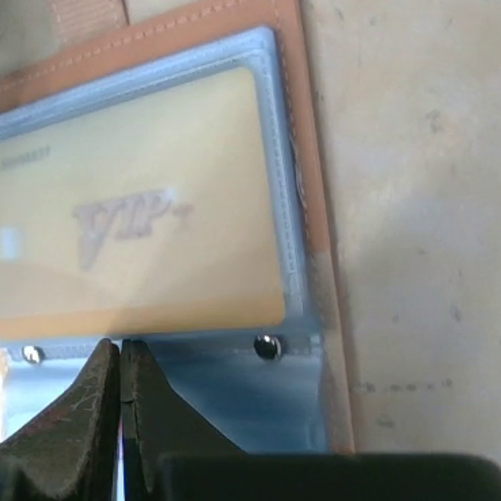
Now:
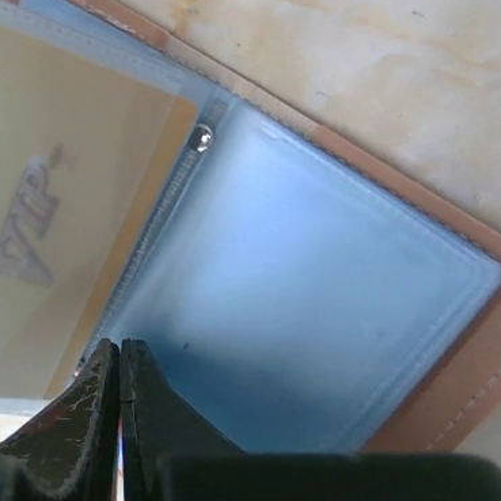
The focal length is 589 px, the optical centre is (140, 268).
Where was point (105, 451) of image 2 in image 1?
on the gripper
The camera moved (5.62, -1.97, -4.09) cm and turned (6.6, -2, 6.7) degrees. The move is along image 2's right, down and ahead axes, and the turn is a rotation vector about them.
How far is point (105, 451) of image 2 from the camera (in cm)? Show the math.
Same point in image 1: it moves with the camera, so can't triangulate
Depth by eye ≈ 8.0 cm
